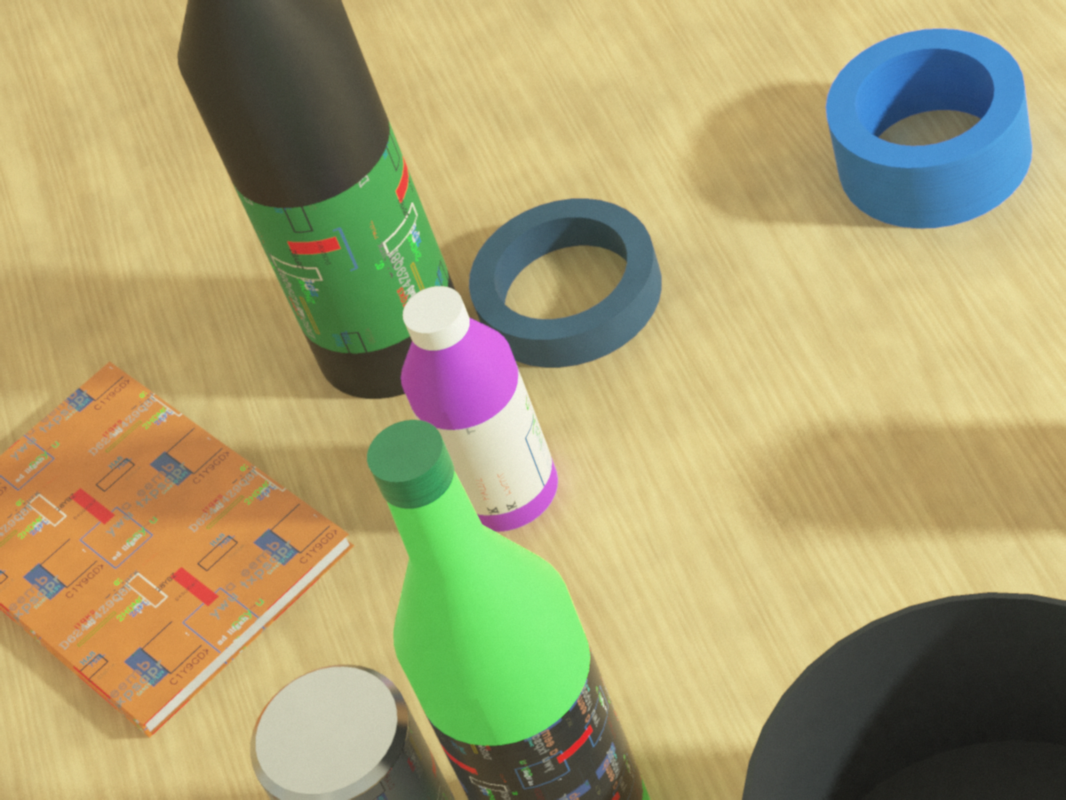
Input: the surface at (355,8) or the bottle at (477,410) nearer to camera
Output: the bottle at (477,410)
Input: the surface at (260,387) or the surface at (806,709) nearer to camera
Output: the surface at (806,709)
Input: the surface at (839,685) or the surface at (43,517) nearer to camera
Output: the surface at (839,685)
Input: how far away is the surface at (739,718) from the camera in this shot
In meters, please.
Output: approx. 1.18 m
